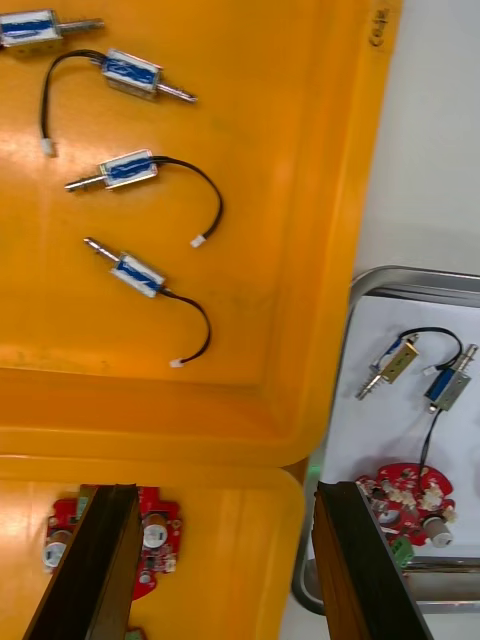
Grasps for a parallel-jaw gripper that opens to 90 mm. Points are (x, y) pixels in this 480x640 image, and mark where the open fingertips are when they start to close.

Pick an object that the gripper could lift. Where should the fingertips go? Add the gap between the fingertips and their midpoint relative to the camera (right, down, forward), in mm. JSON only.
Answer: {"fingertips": [[357, 336], [415, 382]], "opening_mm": 60, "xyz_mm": [112, 36, 280]}

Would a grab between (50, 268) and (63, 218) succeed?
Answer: No

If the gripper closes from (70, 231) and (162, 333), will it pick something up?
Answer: No

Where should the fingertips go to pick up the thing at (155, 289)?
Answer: [[117, 294], [149, 245]]

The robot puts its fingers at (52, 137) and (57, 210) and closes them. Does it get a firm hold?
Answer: No

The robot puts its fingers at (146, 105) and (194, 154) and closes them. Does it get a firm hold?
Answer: No

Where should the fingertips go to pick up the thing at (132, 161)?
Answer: [[135, 136], [143, 205]]

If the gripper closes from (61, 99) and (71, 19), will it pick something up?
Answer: No

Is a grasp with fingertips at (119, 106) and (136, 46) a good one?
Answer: Yes

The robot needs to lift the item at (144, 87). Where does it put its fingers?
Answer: [[123, 112], [142, 44]]

